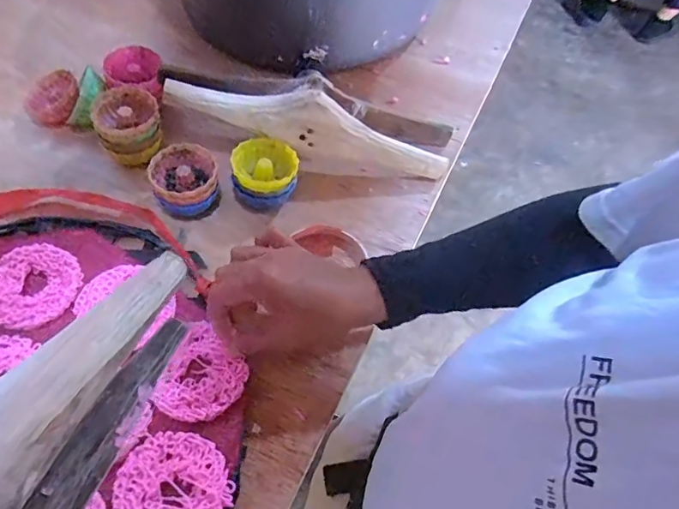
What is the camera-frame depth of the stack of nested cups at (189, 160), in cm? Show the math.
Edge pixels: (147, 173), (218, 173)
Physical size parallel to the image plane ≈ 6.8 cm
Size in the image = 218 - 147 = 71 px
Focal length ≈ 480 px
Distance = focal length * physical size / size in the image = 480 * 6.8 / 71 = 46.0 cm
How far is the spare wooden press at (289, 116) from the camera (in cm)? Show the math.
Edge pixels: (165, 65), (443, 177)
Physical size parallel to the image plane ≈ 30.7 cm
Size in the image = sqrt((443 - 165)^2 + (177 - 65)^2) = 300 px
Distance = focal length * physical size / size in the image = 480 * 30.7 / 300 = 49.1 cm
